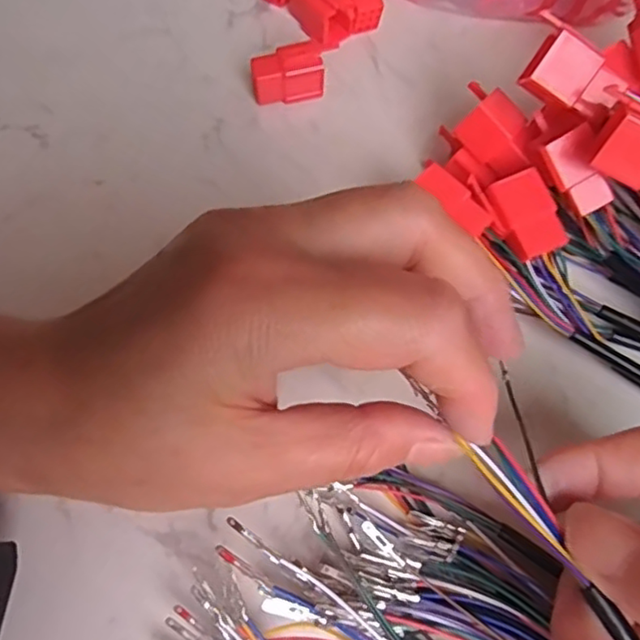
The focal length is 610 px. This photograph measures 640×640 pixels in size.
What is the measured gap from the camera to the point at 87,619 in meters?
0.19

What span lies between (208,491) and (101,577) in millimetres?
82

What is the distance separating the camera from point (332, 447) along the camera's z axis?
148 mm

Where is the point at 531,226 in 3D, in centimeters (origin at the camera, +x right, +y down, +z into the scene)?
(7.5, -3.3, 22.3)

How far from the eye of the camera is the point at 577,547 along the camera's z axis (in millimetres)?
152

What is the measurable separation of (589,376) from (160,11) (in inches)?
10.07

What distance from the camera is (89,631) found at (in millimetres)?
191

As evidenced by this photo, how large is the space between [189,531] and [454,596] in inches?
3.48

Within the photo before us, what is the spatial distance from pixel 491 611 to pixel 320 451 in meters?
0.09

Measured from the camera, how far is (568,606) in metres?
0.15

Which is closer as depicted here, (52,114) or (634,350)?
(634,350)

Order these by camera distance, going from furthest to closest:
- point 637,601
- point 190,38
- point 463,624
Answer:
point 190,38 > point 463,624 > point 637,601

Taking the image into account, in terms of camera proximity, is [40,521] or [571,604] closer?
[571,604]

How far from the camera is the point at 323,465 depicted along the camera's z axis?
5.86 inches

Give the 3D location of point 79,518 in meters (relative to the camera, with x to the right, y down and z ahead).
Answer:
(-0.082, 0.068, 0.203)

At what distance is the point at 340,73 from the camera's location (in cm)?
28.8

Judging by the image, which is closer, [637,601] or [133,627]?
[637,601]

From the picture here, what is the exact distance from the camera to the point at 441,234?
148 mm

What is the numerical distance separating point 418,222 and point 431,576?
0.379 feet

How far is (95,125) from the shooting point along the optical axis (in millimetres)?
272

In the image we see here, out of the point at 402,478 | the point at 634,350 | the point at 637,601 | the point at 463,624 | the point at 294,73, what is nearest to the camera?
the point at 637,601

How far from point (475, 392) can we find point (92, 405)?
88mm

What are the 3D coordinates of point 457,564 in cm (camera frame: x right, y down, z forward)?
(4.4, 7.9, 19.6)
